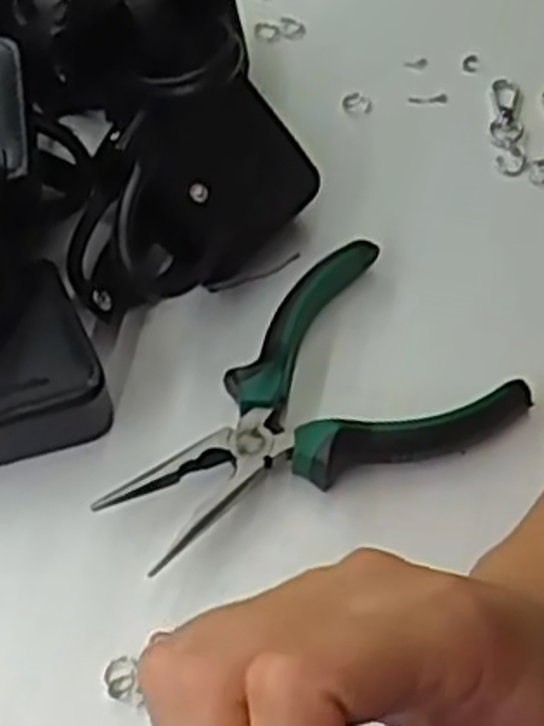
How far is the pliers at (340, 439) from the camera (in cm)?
37.1
